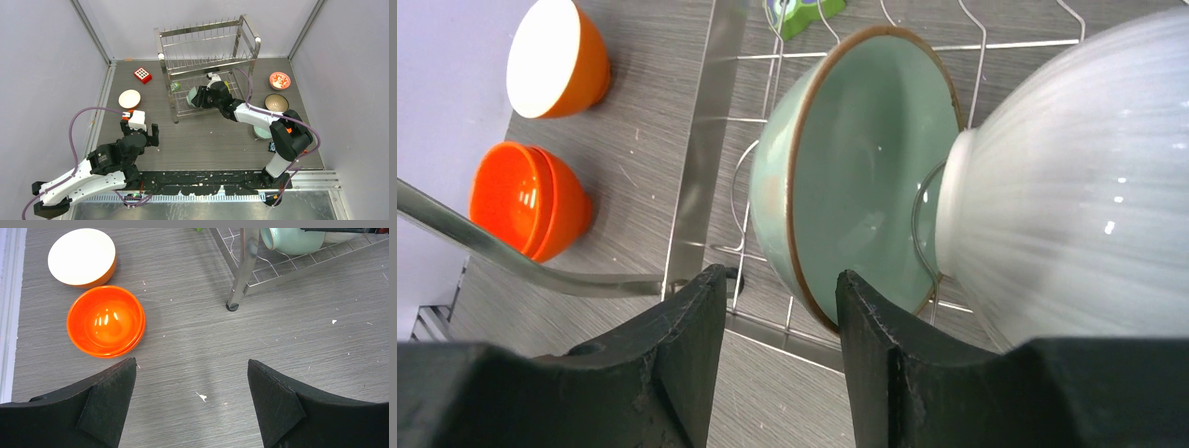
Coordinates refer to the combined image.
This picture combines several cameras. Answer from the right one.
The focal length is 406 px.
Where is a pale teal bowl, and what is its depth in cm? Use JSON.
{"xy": [863, 169], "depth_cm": 17.3}
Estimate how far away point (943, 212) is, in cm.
12.8
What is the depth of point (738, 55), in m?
0.269
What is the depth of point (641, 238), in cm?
36.1
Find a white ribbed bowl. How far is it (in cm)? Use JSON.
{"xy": [1069, 186], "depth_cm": 9.0}
